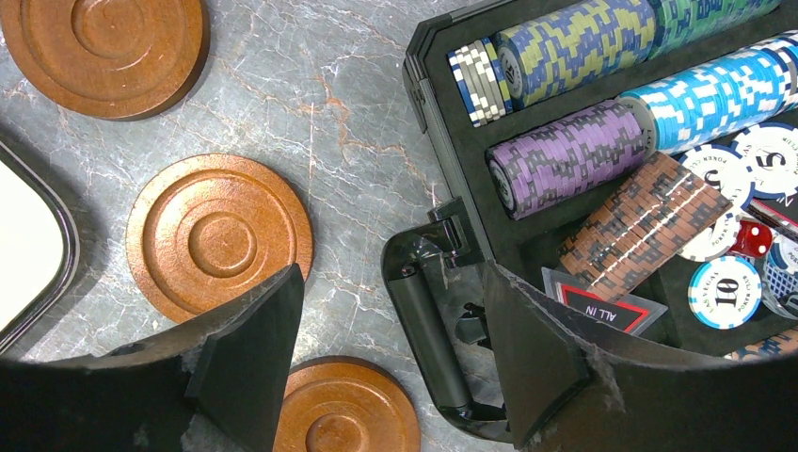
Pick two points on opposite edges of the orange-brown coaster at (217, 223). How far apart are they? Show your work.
True size ≈ 10.8 cm
Edges: (128, 259), (299, 200)
Size in the image = √((299 − 128)² + (259 − 200)²) = 181 px
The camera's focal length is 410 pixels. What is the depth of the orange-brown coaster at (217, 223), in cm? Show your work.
Distance = focal length × true size ÷ size in the image = 410 × 10.8 ÷ 181 = 24.5 cm
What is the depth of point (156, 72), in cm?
23.5
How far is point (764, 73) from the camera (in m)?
0.197
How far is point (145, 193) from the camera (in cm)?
23.7
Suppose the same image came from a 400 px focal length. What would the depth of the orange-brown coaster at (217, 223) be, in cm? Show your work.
Distance = focal length × true size ÷ size in the image = 400 × 10.8 ÷ 181 = 23.9 cm
